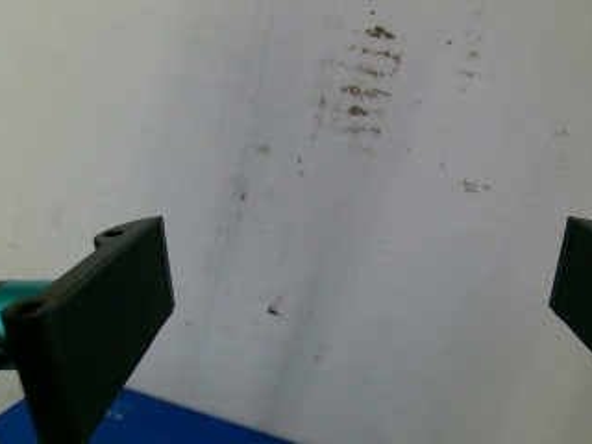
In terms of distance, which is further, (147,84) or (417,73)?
(147,84)

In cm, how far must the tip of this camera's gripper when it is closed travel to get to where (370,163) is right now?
13.5

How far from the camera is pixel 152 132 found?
0.26 m

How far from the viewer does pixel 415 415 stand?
25.9 centimetres

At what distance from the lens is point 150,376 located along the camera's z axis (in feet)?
0.92

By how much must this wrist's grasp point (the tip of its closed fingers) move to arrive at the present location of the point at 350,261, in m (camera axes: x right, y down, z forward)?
(0.016, 0.017, 0.136)

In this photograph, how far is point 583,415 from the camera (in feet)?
0.80

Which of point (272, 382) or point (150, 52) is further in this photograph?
point (272, 382)

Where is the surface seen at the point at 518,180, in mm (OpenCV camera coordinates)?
(131, -24, 226)

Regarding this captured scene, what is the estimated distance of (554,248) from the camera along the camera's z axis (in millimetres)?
229

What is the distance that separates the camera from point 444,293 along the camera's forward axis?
24.3cm

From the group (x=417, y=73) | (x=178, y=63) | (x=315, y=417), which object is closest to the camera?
(x=417, y=73)

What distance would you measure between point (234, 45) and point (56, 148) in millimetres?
132

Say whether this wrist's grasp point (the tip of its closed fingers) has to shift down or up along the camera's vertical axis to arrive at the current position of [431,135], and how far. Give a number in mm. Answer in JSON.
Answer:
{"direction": "up", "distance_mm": 58}

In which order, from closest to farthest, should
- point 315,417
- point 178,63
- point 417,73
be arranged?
point 417,73 → point 178,63 → point 315,417

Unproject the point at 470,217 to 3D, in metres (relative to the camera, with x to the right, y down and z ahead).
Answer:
(0.105, -0.003, 0.233)

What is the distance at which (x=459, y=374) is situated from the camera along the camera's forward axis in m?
0.25

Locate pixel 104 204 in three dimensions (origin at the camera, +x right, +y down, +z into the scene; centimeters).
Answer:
(-12.2, -1.1, 26.7)

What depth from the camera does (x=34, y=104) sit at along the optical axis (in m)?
0.26

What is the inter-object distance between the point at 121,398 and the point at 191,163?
163 mm

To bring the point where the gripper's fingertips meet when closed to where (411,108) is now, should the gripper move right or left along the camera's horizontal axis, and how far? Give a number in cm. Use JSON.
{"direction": "right", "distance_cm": 4.9}

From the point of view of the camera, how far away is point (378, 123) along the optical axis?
233 millimetres

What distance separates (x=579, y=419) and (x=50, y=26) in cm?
41.3

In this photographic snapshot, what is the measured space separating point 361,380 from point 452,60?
0.20m

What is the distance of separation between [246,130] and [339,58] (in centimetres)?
6.9

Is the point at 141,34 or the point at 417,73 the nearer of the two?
the point at 417,73
